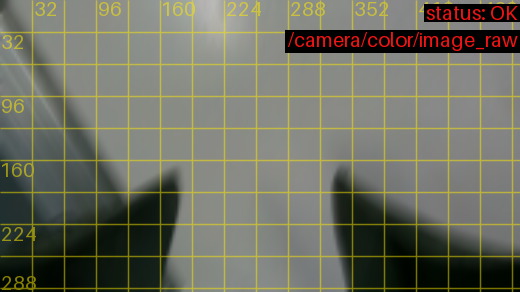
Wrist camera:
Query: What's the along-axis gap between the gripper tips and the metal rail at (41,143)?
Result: 137 mm
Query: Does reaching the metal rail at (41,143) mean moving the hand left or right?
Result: left
